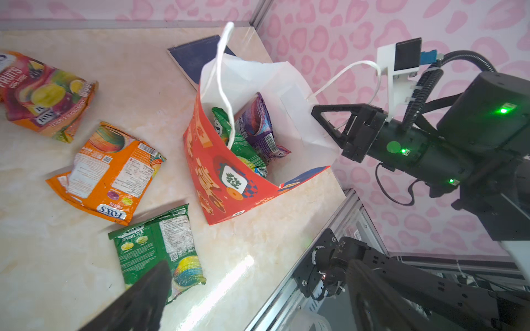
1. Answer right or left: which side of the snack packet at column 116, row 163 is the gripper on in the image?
right
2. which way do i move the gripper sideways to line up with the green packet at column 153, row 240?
left
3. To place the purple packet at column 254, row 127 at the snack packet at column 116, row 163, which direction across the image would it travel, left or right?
left
